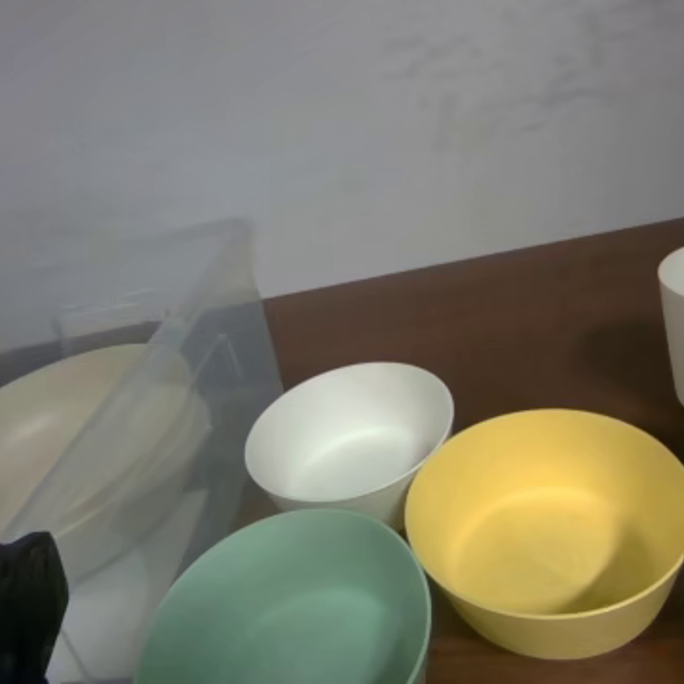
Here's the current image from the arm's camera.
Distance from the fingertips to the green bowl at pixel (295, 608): 8.8 inches.
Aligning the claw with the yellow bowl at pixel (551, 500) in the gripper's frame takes 3.9 inches to the right and 5.3 inches down.
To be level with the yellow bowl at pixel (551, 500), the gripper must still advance 7.2 inches.
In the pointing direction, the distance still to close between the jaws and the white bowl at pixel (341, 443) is 10.4 inches.
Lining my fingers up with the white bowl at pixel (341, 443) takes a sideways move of 0.5 inches to the left.
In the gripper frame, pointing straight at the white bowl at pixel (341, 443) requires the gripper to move down.
